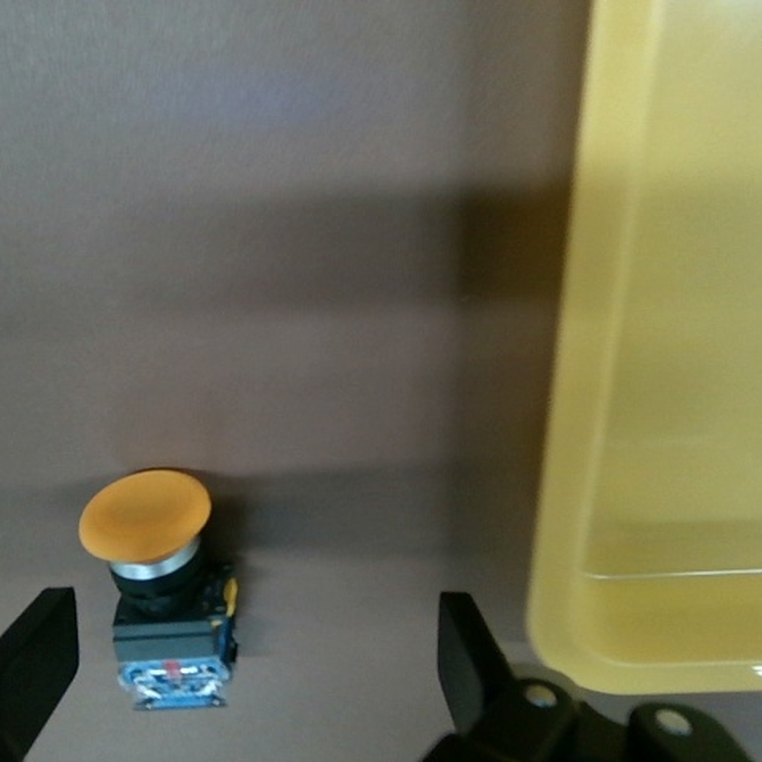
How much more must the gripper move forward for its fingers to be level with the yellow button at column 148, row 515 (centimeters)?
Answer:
1.4
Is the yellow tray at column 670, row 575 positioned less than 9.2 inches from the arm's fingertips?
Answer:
Yes
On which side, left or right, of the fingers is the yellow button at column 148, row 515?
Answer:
left
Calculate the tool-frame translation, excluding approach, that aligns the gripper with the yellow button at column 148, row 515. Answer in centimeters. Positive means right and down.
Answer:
[-3.4, -2.1]
